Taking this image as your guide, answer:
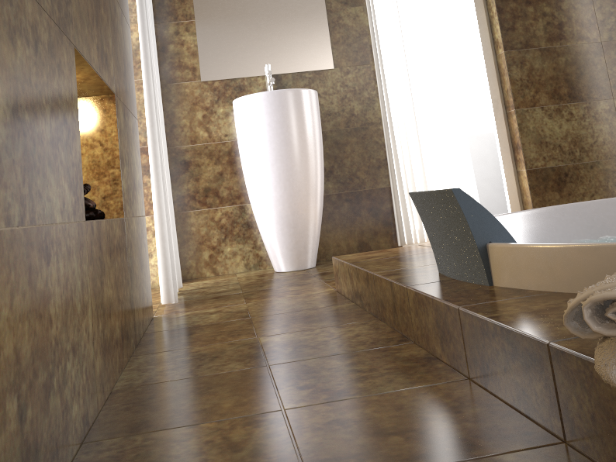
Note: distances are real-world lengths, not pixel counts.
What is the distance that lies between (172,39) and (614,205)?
240cm

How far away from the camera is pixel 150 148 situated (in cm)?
262

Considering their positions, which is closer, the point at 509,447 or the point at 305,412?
the point at 509,447

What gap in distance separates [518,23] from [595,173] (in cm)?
99

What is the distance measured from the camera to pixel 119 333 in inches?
66.6

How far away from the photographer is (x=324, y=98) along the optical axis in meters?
3.79

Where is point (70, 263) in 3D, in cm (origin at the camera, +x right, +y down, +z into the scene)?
(-41, 5, 118)

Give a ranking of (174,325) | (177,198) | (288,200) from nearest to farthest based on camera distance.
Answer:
(174,325) → (288,200) → (177,198)

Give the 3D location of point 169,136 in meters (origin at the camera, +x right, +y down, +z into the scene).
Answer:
(-0.77, -0.51, 3.68)

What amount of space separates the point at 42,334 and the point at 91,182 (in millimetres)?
997

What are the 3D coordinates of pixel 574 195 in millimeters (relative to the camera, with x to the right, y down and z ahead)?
(1557, -210, 4008)

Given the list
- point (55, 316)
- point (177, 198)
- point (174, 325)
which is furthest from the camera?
point (177, 198)

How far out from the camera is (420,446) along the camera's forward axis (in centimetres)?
100

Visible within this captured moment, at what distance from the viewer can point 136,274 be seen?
2115mm

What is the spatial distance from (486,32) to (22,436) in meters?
3.76

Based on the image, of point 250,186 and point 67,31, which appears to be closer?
point 67,31

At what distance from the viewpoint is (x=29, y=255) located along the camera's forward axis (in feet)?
3.04

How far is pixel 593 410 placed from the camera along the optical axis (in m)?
0.86

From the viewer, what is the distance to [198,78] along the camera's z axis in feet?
12.1

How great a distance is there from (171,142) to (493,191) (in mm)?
3913

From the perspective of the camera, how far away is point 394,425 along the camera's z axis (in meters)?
1.10

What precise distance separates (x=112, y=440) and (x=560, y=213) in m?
1.87

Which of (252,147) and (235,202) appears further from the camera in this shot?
(235,202)
